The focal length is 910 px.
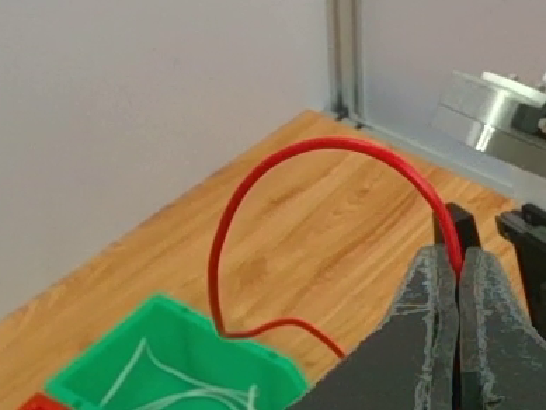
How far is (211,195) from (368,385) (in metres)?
0.919

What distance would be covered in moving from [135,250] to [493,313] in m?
0.857

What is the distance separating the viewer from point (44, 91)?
2.691 feet

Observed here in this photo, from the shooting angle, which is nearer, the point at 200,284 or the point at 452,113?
the point at 452,113

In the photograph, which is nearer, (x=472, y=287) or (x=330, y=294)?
(x=472, y=287)

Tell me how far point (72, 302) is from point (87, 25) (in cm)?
25.8

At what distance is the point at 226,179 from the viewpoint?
1.030 metres

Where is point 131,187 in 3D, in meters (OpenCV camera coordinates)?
(-0.134, -0.018, 0.949)

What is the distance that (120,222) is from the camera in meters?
0.961

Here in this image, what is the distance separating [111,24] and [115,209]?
194 mm

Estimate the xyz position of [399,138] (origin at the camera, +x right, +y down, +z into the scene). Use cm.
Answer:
(15.5, -8.1, 110.4)

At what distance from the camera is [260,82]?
1.033 metres

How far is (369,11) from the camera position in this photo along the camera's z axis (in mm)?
1048

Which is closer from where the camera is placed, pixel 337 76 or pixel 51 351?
pixel 51 351

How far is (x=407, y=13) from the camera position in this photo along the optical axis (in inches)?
39.64

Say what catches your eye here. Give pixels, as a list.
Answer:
- red cable (261, 169)

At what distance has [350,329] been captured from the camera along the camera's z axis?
2.775 feet

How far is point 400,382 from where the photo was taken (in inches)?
3.59
